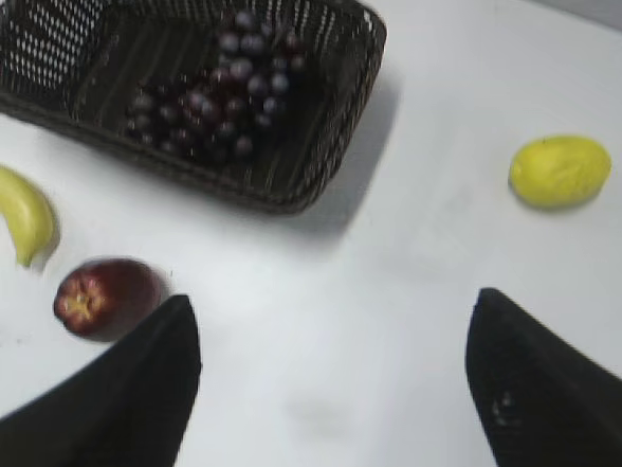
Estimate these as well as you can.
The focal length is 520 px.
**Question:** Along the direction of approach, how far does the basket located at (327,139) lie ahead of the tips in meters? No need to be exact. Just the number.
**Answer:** 0.30

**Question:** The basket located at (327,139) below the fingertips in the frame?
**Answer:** no

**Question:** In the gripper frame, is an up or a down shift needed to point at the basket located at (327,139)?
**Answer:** down

